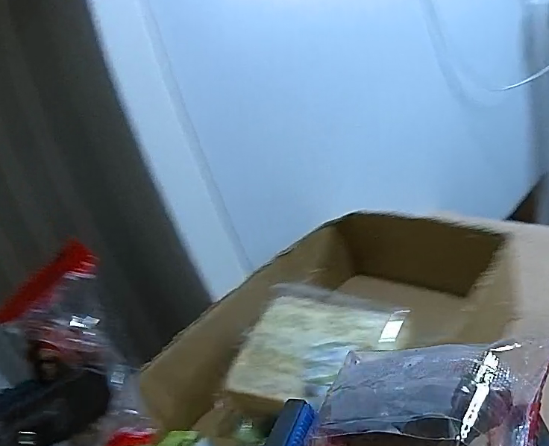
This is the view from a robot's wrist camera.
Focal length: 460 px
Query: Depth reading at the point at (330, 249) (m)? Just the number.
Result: 0.395
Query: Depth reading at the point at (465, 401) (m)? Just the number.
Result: 0.090
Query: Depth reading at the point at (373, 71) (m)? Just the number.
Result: 0.434
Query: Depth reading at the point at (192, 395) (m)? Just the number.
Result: 0.316
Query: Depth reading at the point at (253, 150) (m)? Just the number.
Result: 0.358
